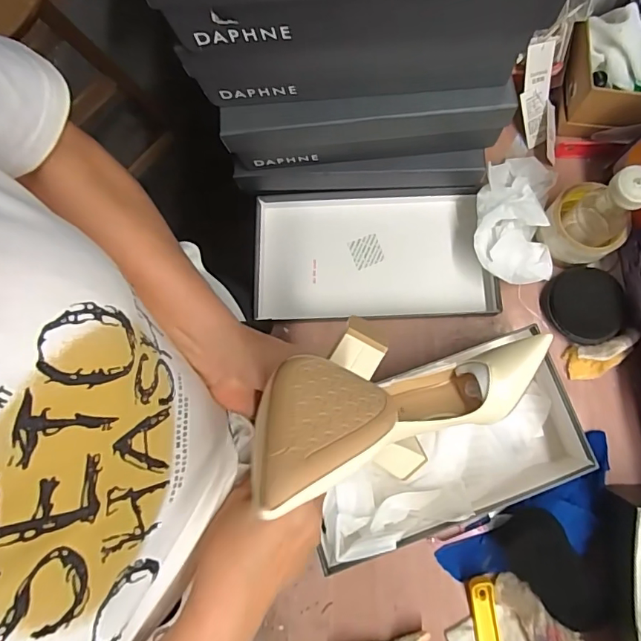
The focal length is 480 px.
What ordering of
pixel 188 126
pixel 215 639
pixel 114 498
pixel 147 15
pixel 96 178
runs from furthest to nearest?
pixel 147 15, pixel 188 126, pixel 96 178, pixel 215 639, pixel 114 498

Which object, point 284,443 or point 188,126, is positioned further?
point 188,126

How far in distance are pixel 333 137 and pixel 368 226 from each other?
16.8cm

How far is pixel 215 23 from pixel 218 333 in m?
0.231

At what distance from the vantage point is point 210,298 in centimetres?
38.3

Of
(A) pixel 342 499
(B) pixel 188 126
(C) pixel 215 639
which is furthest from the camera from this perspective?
(B) pixel 188 126

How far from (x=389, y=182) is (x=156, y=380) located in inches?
15.35

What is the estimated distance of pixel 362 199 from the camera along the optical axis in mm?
619

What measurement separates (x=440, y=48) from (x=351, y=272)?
305 millimetres

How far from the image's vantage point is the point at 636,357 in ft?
1.853

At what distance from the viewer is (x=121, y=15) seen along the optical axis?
1.526 m

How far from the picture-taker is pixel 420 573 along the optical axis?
579 mm

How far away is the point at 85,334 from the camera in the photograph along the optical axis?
0.234 metres

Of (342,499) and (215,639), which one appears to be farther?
(342,499)

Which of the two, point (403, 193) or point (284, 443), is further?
point (403, 193)

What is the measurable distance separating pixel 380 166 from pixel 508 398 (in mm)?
295

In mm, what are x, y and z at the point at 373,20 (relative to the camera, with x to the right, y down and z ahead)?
(41, -229, 335)

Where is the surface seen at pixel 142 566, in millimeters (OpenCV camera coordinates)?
(-88, 122, 277)

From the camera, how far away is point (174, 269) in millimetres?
373

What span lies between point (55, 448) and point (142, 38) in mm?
1751

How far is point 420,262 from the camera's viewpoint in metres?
0.613

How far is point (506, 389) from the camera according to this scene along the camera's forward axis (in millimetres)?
490

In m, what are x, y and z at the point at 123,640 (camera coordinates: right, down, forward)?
(-0.091, 0.150, 0.267)
